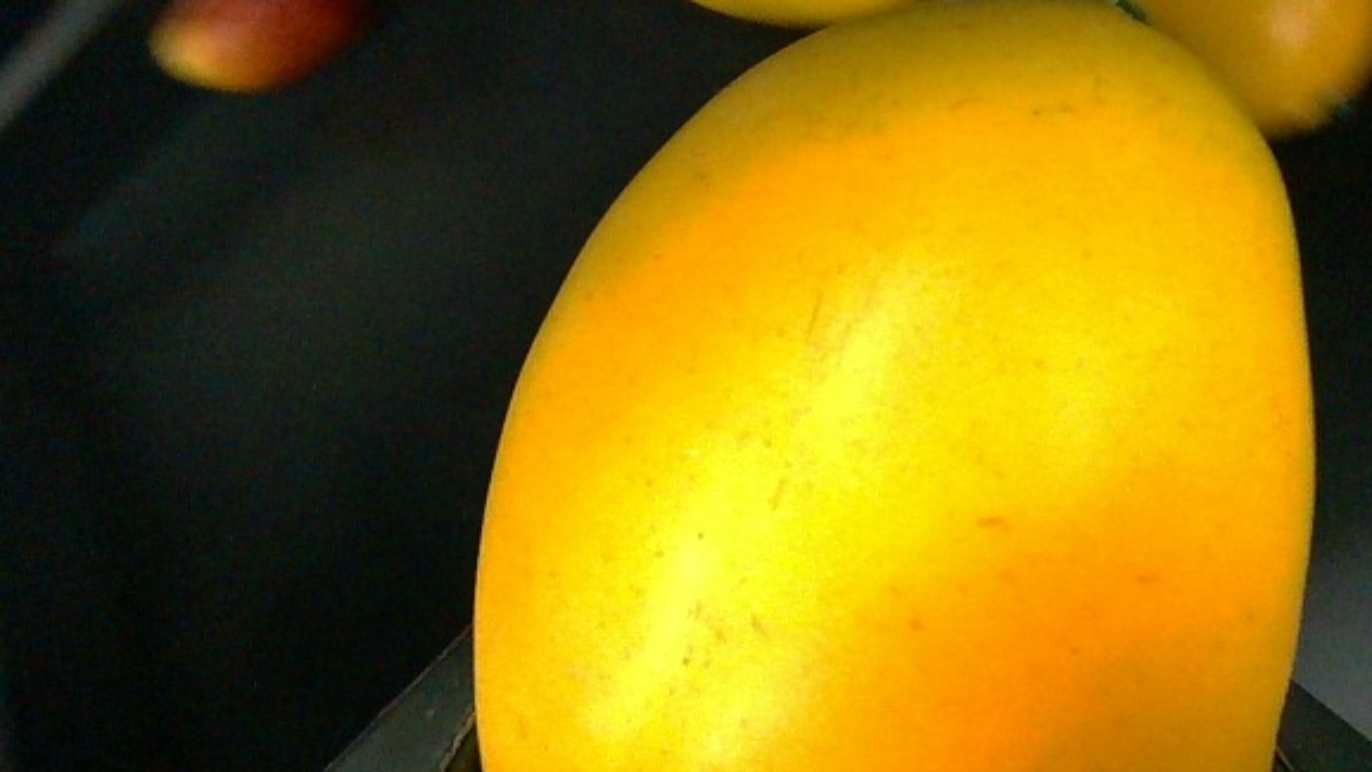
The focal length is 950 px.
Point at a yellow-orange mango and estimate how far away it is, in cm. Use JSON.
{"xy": [903, 497], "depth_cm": 5.8}
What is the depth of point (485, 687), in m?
0.07
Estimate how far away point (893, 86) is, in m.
0.07
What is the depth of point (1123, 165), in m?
0.06
